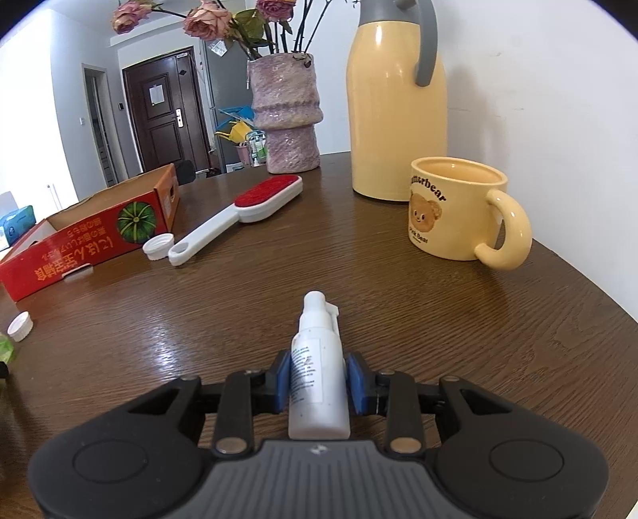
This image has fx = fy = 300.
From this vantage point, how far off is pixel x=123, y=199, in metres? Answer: 0.487 meters from the camera.
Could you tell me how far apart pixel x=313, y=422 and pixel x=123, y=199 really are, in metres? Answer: Roughly 0.599 meters.
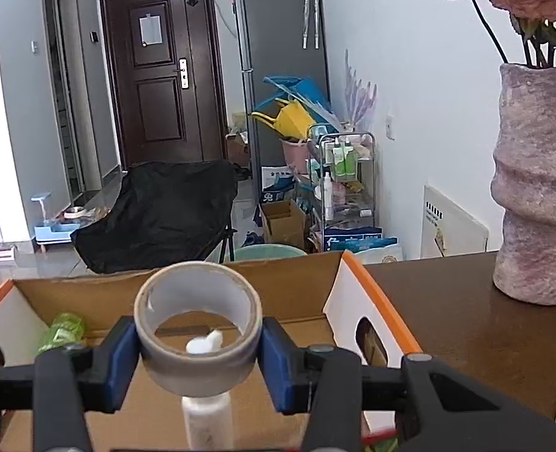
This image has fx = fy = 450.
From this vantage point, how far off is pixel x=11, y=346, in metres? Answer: 0.337 meters from the camera.
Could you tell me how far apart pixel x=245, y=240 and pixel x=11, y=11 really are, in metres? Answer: Roughly 2.110 meters.
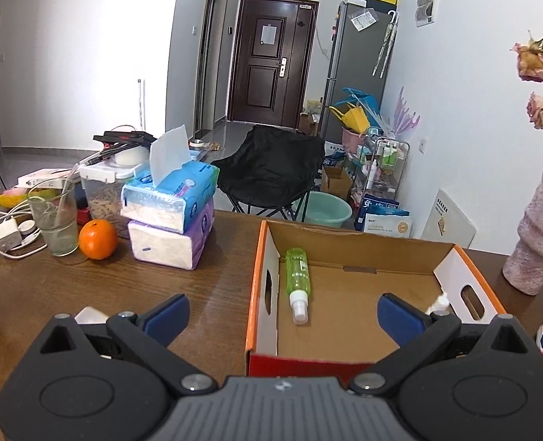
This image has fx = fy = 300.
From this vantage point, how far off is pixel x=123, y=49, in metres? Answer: 2.140 meters from the camera.
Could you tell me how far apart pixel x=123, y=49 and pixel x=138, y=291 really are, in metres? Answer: Roughly 2.711 meters.
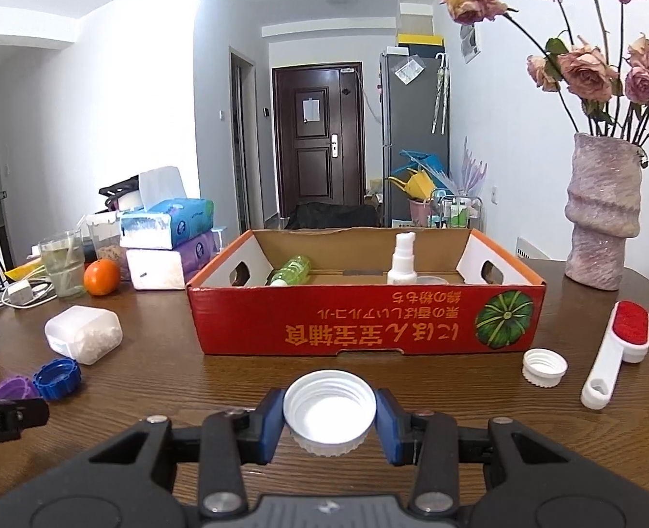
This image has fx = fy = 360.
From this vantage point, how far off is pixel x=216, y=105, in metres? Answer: 2.962 meters from the camera.
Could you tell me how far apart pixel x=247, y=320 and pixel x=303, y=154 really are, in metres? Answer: Roughly 4.635 meters.
